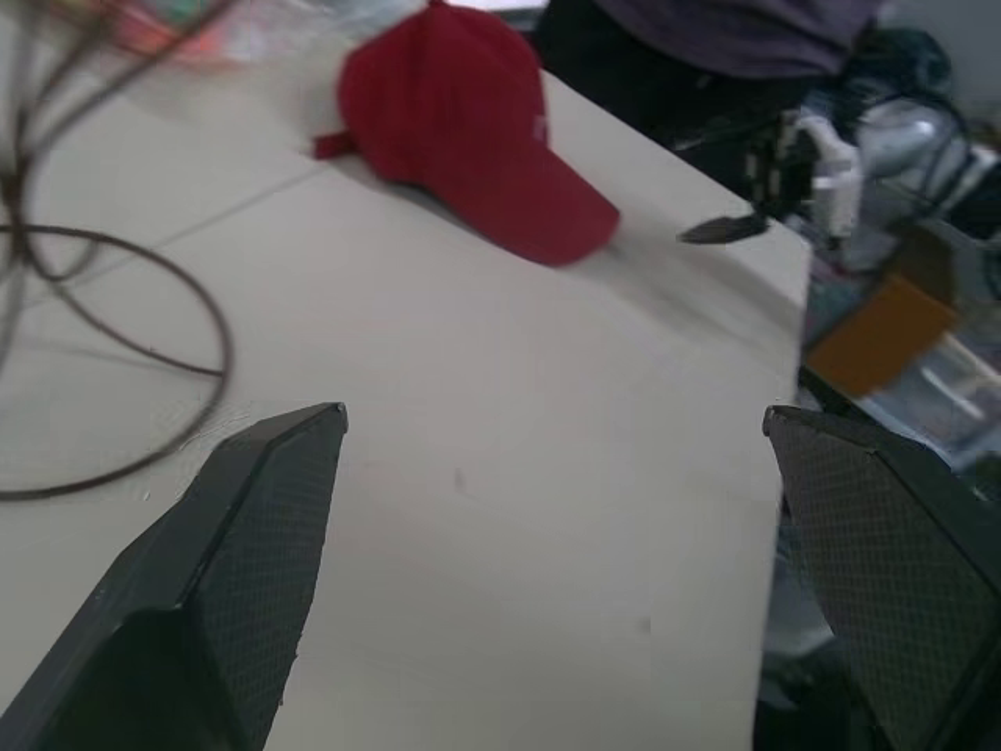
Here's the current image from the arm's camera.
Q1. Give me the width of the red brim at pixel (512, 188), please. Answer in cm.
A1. 12.9 cm

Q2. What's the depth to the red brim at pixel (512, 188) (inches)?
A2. 17.9 in

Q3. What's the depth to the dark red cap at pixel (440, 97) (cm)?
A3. 42.3 cm

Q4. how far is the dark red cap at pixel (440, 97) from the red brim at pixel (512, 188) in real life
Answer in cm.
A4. 8.0 cm

